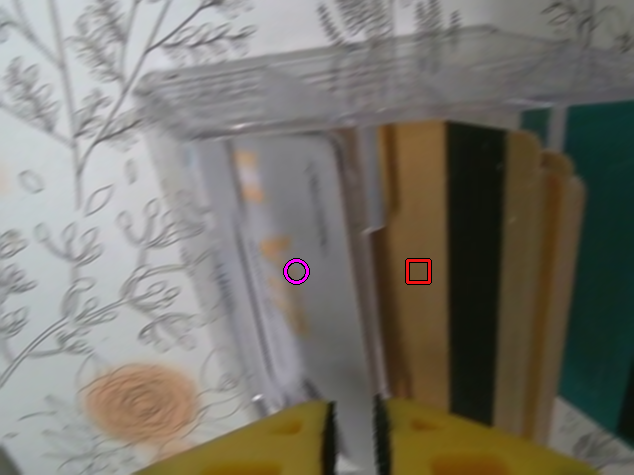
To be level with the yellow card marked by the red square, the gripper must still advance 3.2 cm.
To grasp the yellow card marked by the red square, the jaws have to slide right.
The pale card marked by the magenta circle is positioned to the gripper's left.
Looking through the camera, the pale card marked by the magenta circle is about 11.0 cm away.
